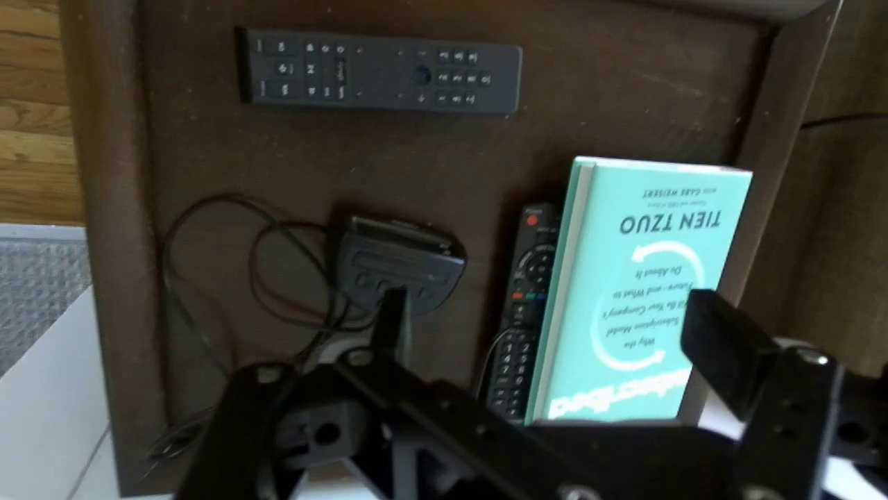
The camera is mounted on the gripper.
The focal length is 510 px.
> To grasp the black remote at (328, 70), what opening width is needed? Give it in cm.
My estimate is 4.3 centimeters.
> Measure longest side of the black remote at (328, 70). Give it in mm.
Maybe 175 millimeters.
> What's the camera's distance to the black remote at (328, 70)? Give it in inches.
Close to 12.4 inches.
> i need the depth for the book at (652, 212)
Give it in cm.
Somewhere near 38.3 centimeters.
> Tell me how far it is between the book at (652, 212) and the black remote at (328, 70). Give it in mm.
Approximately 251 millimeters.
